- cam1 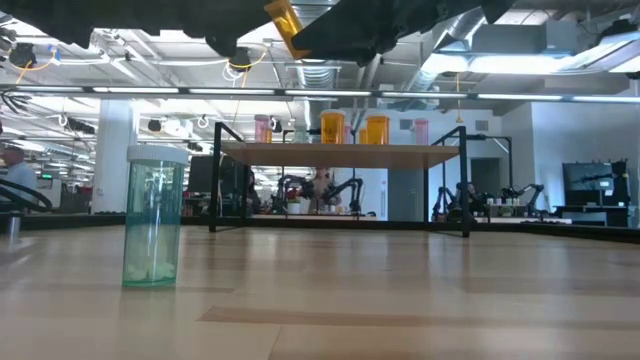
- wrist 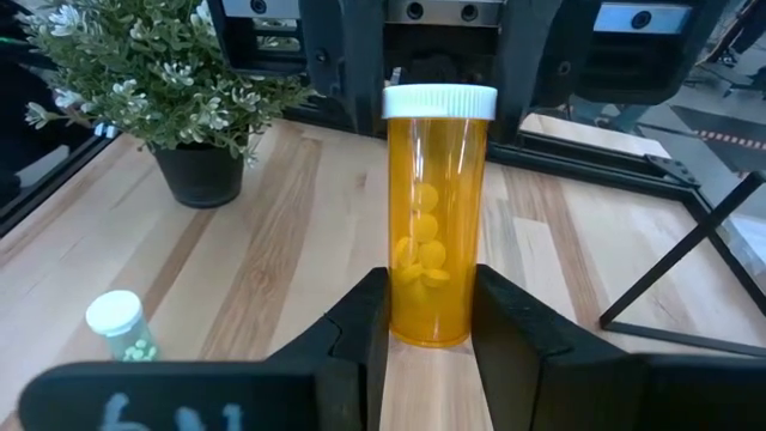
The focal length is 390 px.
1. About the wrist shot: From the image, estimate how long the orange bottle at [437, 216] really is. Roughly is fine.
Roughly 61 millimetres.
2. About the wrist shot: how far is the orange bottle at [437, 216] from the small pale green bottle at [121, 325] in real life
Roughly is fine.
Roughly 217 millimetres.
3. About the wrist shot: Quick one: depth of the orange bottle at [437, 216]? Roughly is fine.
Roughly 89 millimetres.
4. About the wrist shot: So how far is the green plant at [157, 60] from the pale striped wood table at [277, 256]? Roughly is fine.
Roughly 176 millimetres.
